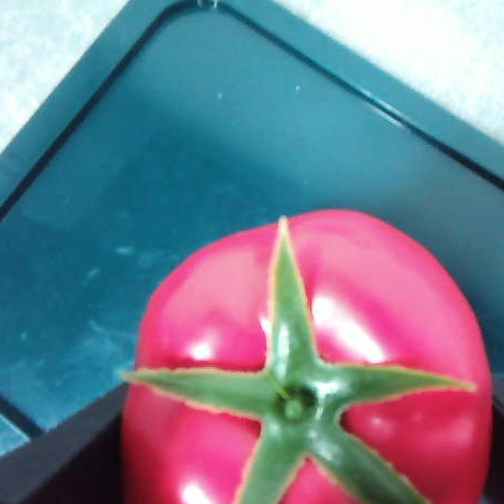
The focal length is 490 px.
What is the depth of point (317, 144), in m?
0.153
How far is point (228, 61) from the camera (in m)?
0.159
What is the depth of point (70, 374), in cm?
14.4
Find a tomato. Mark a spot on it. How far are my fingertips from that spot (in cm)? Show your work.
Where the fingertips would meet: pixel (313, 374), depth ≈ 12.3 cm
Tomato: pixel (312, 378), depth ≈ 7.2 cm
Forward = object depth - fingertip depth = 7.2 - 12.3 = -5.1 cm
Right of the fingertips ≈ -0.1 cm
Down from the fingertips ≈ -1.2 cm
Distance = √(forward² + right² + down²) = √((-5.1)² + (-0.1)² + (-1.2)²) = 5.2 cm
